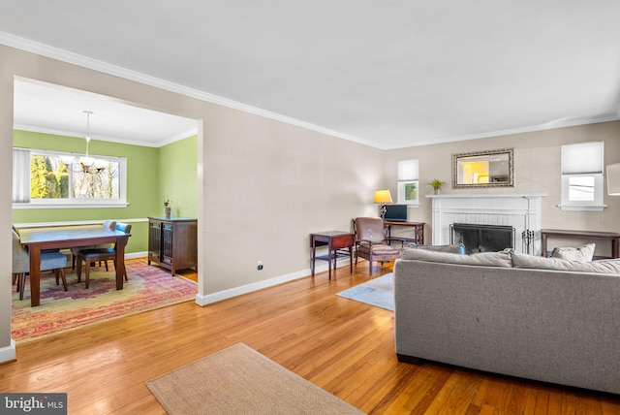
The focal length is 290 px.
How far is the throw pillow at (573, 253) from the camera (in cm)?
226.2
